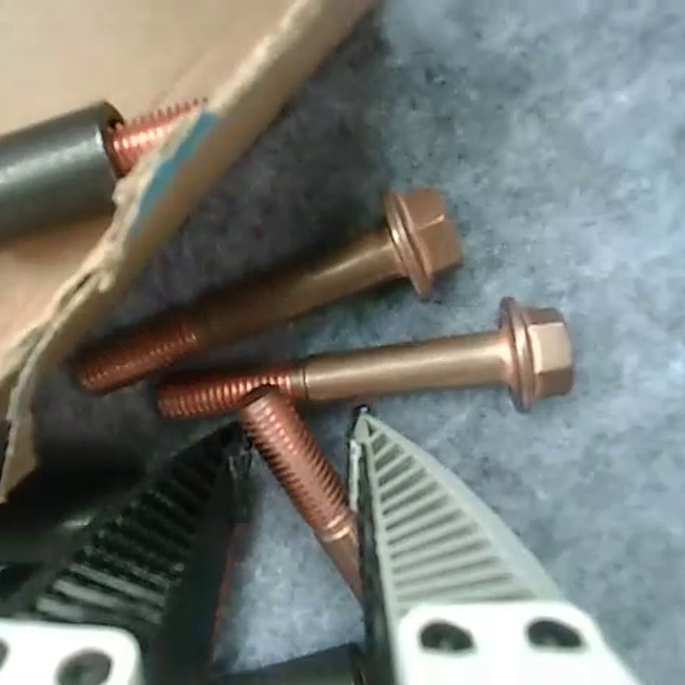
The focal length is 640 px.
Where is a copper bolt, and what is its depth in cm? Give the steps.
Pixel: (307, 484)
Endpoints: (293, 504), (337, 475)
Size in pixels = √((337 - 293)² + (504 - 475)²) = 53 px
Physical size ≈ 1.0 cm
Depth = focal length × physical size / size in pixels = 640 × 1.0 / 53 = 12.1 cm
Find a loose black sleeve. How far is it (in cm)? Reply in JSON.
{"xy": [9, 521], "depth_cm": 12.7}
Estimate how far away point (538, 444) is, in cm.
12.6
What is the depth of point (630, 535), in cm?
12.8
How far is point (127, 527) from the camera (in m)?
0.098
